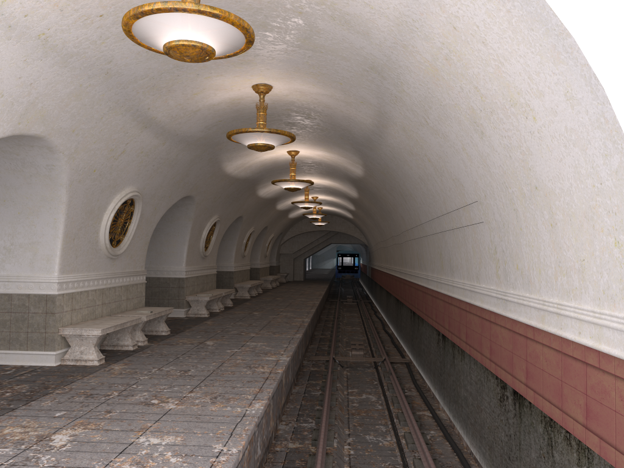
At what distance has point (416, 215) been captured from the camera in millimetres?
10426

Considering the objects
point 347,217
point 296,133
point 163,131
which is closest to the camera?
point 163,131

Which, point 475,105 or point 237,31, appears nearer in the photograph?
point 237,31

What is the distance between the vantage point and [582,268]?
367cm

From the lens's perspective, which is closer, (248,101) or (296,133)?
(248,101)

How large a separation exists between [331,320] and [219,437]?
1744 centimetres

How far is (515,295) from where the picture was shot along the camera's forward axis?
5134 millimetres

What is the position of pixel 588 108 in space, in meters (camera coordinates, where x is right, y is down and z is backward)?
(1.57, -0.71, -3.06)

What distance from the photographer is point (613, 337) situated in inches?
129

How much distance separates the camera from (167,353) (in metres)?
8.41

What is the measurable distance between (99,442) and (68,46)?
367cm

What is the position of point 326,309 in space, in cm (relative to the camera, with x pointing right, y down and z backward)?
(70, 368, -2639)

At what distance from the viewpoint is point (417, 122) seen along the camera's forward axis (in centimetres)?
642

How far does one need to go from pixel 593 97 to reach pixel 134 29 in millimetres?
3187

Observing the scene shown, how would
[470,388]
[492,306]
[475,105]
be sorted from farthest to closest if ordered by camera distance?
[470,388], [492,306], [475,105]

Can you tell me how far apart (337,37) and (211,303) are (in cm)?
1041

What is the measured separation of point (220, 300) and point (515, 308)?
11.1 m

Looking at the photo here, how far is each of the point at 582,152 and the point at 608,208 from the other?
1.25ft

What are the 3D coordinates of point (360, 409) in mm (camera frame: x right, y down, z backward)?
(857, 3099, -9560)

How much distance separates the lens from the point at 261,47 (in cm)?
640

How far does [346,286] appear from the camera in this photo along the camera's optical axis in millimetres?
49824

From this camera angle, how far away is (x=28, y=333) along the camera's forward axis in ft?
24.4
